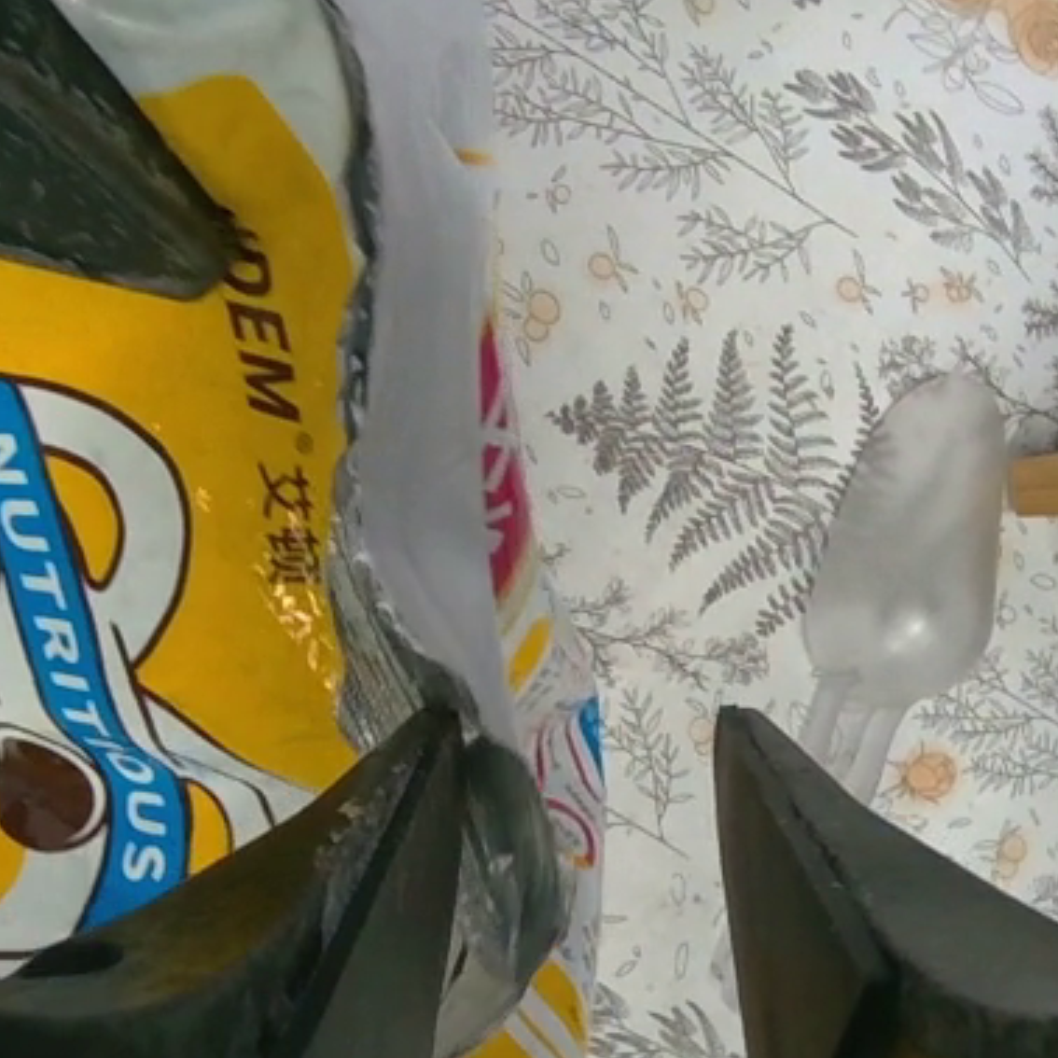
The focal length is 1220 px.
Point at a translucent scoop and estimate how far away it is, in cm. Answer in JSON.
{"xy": [899, 617], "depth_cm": 39.9}
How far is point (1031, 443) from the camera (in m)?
0.44
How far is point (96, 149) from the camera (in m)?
0.12
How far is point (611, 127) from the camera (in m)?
0.40
